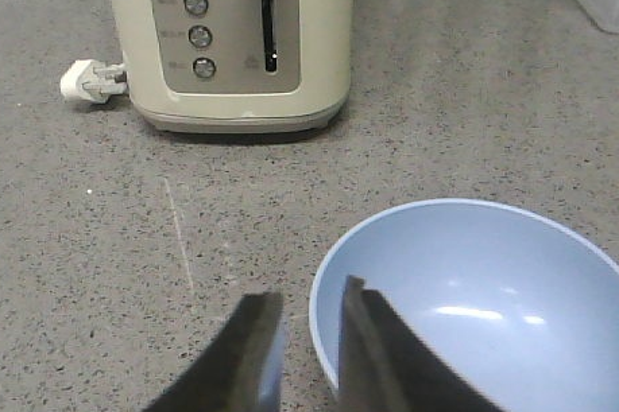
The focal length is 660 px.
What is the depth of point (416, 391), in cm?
8.2
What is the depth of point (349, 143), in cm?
44.1
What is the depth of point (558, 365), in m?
0.295
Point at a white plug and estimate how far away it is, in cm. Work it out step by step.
Position in the image: (92, 82)
Edges: (60, 81), (116, 81)
Size in the image = 116 - 60 = 56 px
Actual size ~ 3.8 cm
Depth = focal length * actual size / size in the image = 660 * 3.8 / 56 = 44.8 cm
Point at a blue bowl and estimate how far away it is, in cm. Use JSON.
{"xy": [519, 304], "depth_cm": 31.5}
